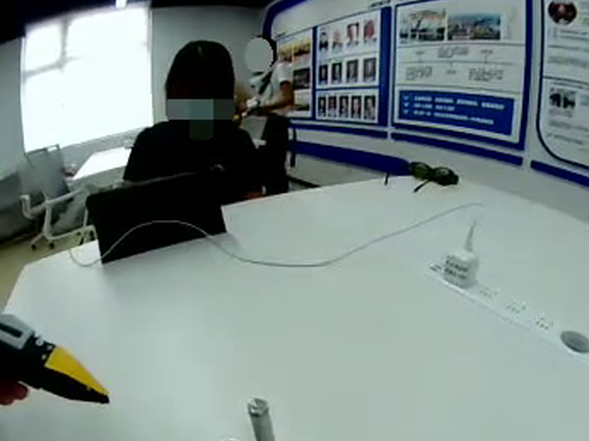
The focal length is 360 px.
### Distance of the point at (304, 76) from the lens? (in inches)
Approx. 154.9 inches

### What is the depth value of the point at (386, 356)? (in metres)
Approx. 0.293 metres

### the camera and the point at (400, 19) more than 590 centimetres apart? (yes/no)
No

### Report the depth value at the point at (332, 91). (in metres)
Approx. 3.544 metres

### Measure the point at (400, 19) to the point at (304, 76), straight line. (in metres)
Approx. 1.558 metres

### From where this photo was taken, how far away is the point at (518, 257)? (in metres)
Approx. 0.486 metres

